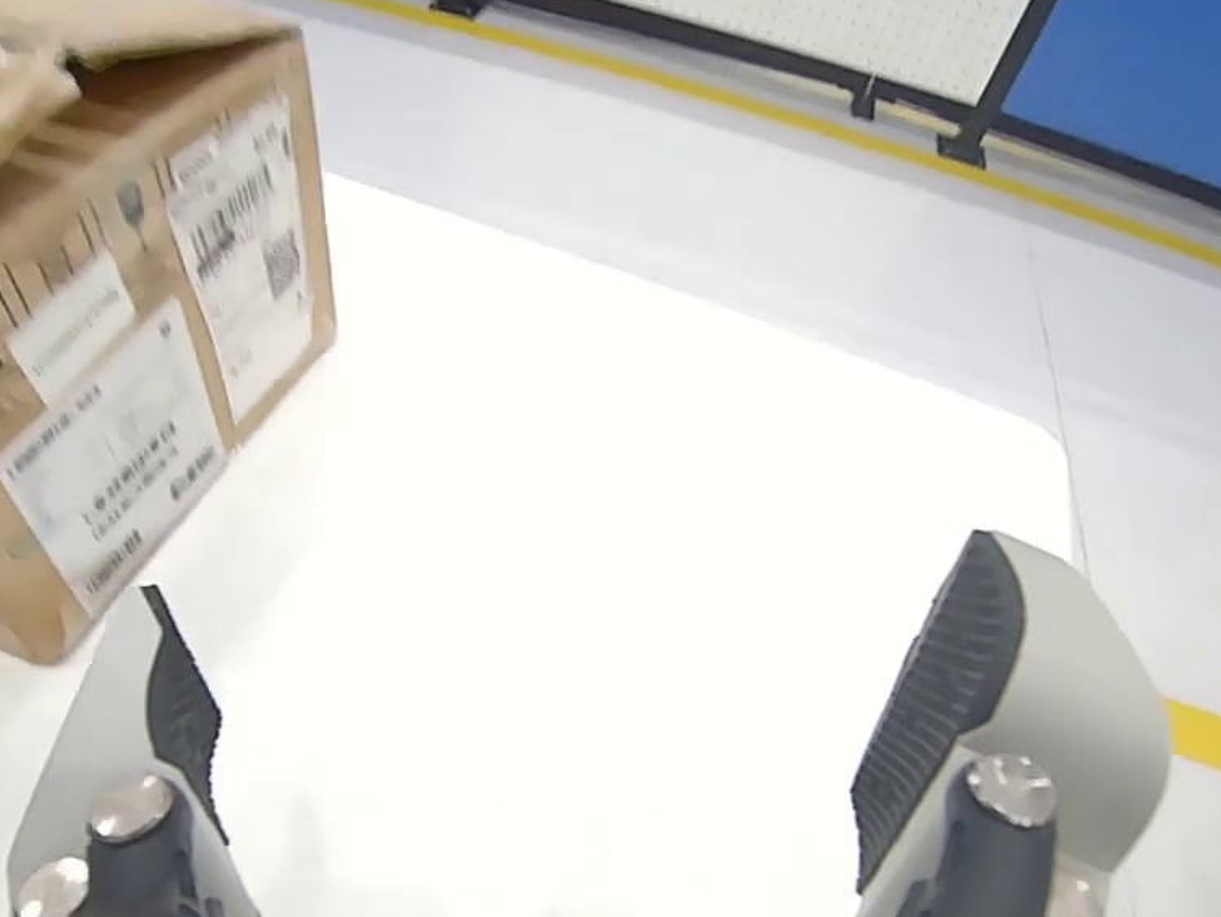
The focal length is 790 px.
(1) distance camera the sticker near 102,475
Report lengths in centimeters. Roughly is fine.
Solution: About 29 centimeters
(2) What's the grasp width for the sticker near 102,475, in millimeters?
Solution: About 87 millimeters
